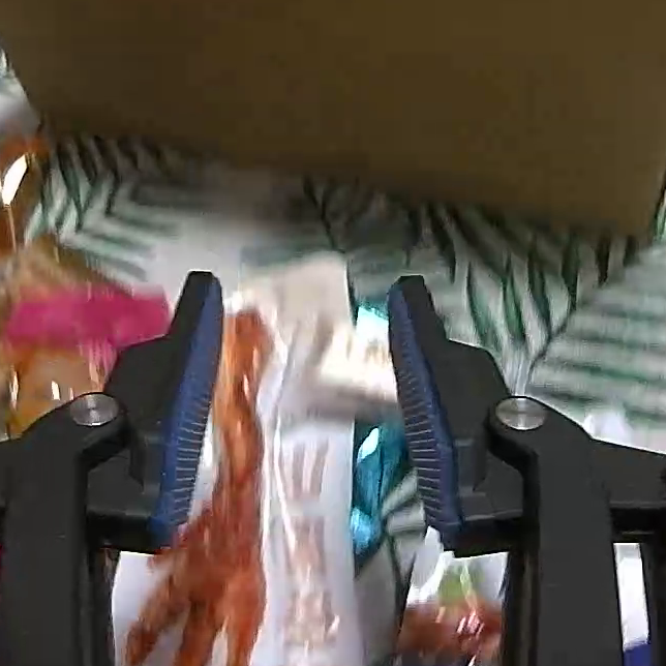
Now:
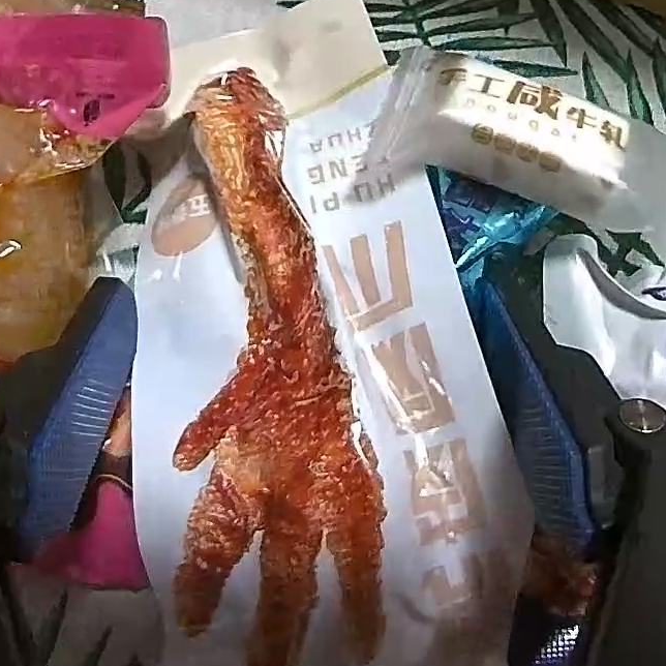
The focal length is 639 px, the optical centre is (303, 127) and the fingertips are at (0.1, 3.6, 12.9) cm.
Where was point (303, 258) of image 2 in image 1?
[255, 450]
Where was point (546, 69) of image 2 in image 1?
[436, 285]
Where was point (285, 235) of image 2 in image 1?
[248, 433]
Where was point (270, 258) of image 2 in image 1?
[236, 447]
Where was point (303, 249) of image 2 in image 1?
[257, 444]
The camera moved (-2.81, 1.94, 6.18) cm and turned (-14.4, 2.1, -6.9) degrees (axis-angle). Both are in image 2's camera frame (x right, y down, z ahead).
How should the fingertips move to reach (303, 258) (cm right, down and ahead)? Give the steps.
In image 1: (255, 450)
Lens distortion: too large to triangulate
Estimated depth ≈ 10.9 cm
Right of the camera = (x − centre x) × depth ÷ focal length = (303 − 303) × 10.9 ÷ 639 = 0.0 cm
Down from the camera = (y − centre y) × depth ÷ focal length = (258 − 127) × 10.9 ÷ 639 = 2.2 cm
Offset = (right, down, depth) − fingertips = (0.0, 2.2, 10.9) − (0.1, 3.6, 12.9) = (-0.1, -1.4, -2.0) cm
If I closed now, would that point be between the fingertips? no
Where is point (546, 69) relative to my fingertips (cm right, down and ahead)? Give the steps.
In image 1: (436, 285)
Lens distortion: significant, but it mostly cancels in the depth
Without the rotation = (436, 285) rotated by (14.4, -2.1, 6.9) degrees = (398, 134)
Parallax in x = 398 − 546 = -148 px
Pixels from centre = 398 − 303 = 95 px
Depth = (focal length × move right − pixels from centre × move ahead) ÷ parallax = (639 × (-2.81) − 95 × 6.18) ÷ (-148) = (-1795.59 − 587.1) ÷ (-148) = -2382.69 ÷ (-148) = 16.1 cm
Right of the camera ≈ 6.5 cm
Down from the camera ≈ -1.5 cm
Offset = (right, down, depth) − fingertips = (6.5, -1.5, 16.1) − (0.1, 3.6, 12.9) = (6.4, -5.1, 3.2) cm
If I closed now, would that point be between the fingertips? no
